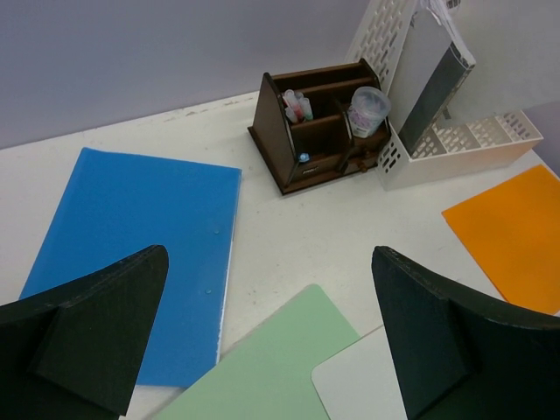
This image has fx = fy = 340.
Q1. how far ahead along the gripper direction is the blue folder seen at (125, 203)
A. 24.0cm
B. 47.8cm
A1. A. 24.0cm

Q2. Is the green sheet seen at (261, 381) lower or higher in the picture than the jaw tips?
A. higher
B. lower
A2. B. lower

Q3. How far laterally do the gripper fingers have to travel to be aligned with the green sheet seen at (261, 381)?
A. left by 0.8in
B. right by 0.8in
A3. A. left by 0.8in

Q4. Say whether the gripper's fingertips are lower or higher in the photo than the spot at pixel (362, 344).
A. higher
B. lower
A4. A. higher

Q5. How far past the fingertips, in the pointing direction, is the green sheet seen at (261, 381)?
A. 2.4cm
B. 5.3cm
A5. A. 2.4cm

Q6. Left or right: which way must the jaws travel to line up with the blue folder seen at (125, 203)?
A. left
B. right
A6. A. left

